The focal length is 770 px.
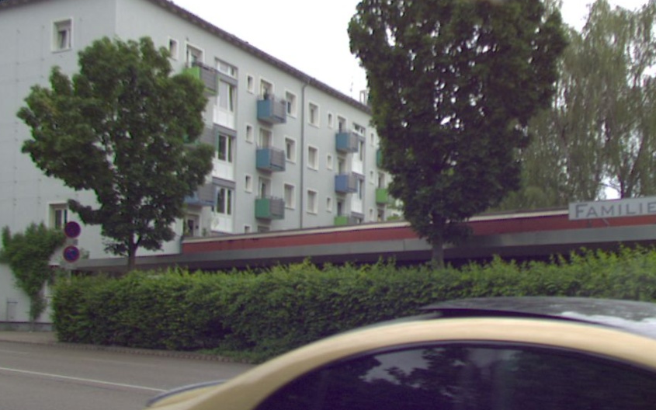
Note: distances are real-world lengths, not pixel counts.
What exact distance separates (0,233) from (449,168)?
27.0 meters

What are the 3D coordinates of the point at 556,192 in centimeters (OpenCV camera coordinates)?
(1112, -62, 3718)

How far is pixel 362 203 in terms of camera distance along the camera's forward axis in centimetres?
5665

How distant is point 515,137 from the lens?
1777 cm

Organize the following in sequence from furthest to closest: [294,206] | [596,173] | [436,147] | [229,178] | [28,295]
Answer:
[294,206] → [229,178] → [596,173] → [28,295] → [436,147]

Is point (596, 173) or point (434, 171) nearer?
point (434, 171)

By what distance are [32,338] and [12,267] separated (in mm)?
5542

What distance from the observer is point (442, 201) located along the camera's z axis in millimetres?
17695

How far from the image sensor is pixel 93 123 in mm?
26266

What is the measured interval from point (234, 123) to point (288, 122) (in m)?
5.48

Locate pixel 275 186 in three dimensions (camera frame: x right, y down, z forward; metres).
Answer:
(-3.05, -1.03, 46.36)

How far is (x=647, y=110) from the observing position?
124 feet

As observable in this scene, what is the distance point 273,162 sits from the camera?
44.6m

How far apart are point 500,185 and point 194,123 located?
1327cm

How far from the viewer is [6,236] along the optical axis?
3776cm

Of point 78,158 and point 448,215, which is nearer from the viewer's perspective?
point 448,215

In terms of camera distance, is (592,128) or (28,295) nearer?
(28,295)

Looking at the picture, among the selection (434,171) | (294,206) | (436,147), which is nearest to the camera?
(436,147)

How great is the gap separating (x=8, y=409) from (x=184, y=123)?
58.1 feet

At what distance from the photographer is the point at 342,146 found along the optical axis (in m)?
52.7

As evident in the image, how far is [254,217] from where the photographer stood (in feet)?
145

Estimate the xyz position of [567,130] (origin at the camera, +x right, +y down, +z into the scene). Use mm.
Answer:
(12839, -3866, 41041)

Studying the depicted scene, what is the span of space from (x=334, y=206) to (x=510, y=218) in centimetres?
3194
